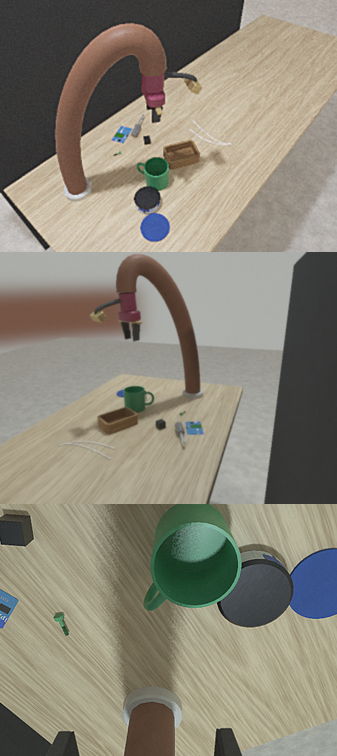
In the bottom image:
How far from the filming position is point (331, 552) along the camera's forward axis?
361 millimetres

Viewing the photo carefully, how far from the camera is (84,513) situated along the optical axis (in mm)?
348

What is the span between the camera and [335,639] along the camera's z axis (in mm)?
431

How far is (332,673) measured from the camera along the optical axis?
18.23 inches

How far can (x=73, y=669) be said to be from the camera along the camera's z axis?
1.528 ft

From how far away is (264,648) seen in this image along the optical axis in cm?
44.0

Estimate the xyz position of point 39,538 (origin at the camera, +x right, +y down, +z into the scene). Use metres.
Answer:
(-0.142, -0.101, 0.363)

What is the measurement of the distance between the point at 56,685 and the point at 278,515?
1.222 feet

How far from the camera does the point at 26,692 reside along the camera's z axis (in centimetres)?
49.2

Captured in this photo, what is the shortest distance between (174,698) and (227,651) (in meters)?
0.107

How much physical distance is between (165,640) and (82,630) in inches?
4.31

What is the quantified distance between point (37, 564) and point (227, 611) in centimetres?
22.4

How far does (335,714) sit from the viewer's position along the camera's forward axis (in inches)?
20.03

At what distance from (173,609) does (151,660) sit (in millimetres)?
87

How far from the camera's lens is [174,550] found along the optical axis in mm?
364

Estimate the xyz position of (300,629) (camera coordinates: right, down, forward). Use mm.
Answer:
(172, 0, 423)

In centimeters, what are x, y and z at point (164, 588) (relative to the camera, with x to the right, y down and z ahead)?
(-0.3, -3.9, 31.4)
